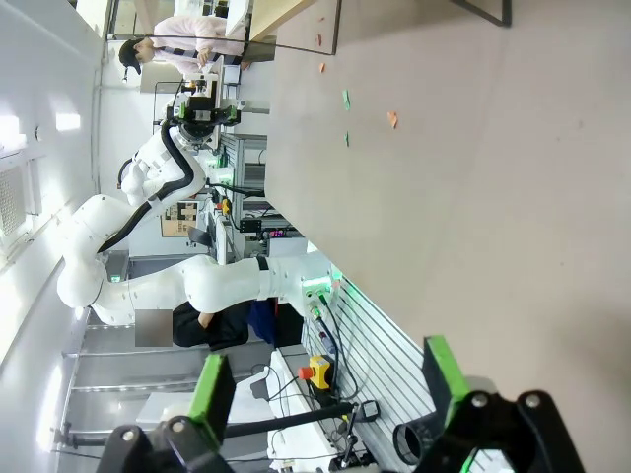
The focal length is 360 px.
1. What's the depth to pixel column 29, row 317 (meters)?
2.82 meters
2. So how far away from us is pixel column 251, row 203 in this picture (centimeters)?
220 centimeters
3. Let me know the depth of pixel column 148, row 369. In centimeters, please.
377 centimeters
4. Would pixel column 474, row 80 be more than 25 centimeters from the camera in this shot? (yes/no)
yes
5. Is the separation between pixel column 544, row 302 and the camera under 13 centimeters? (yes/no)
no
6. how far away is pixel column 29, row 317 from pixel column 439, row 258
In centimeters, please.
390 centimeters
